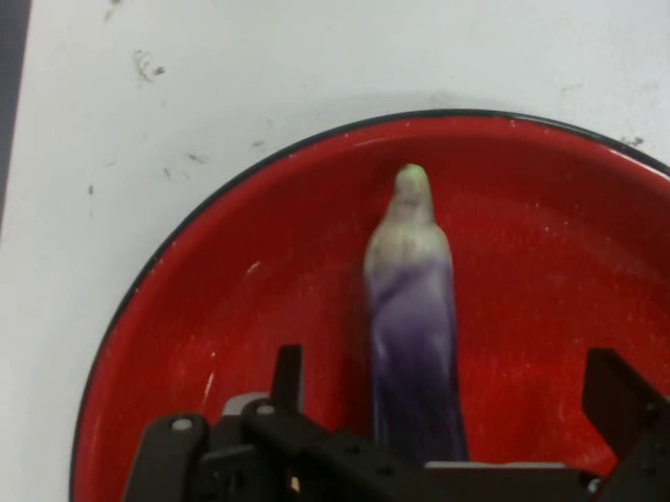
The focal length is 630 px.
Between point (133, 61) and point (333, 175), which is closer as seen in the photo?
point (333, 175)

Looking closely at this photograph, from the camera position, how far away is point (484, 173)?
21.5 centimetres

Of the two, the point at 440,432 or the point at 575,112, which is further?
the point at 575,112

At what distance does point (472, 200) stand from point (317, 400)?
90 mm

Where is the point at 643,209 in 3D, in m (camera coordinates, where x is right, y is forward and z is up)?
(0.095, 0.197, 0.013)

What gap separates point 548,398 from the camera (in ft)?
0.706

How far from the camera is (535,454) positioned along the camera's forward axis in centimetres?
21.4

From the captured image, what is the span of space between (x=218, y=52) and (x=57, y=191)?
0.280ft

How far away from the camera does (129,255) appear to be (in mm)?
248

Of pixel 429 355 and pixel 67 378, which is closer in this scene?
pixel 429 355

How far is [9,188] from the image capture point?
0.854ft

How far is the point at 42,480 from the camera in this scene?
244 mm

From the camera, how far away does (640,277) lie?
0.212m

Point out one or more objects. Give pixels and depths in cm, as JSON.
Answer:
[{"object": "red plate", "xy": [209, 315], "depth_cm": 23.2}, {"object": "eggplant", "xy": [414, 323], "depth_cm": 19.5}]

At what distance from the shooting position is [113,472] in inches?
8.59

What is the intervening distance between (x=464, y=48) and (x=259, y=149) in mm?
85

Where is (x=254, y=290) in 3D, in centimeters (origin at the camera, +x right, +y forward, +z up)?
(-3.0, 23.2, -1.5)

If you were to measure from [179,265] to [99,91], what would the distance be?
0.303ft
